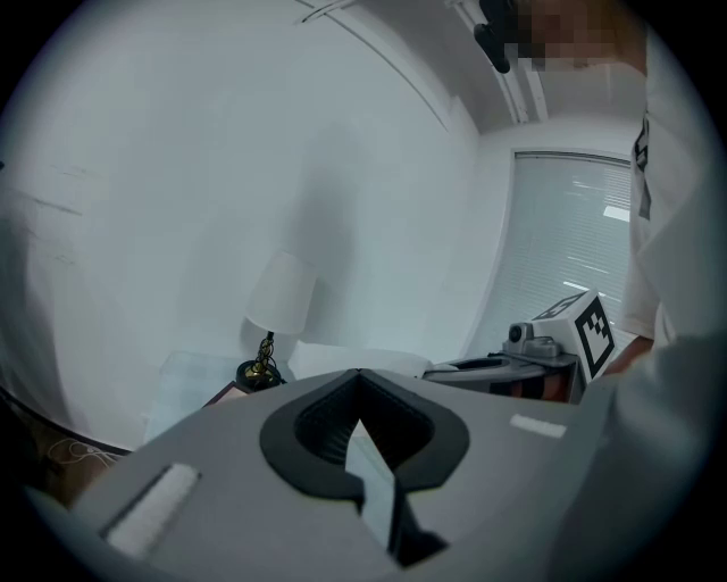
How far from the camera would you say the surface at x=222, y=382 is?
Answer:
~14 inches.
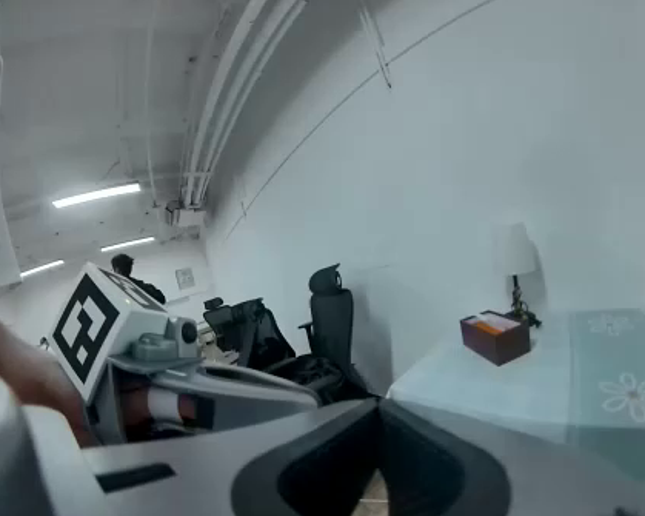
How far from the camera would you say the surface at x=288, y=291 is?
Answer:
~90 inches.
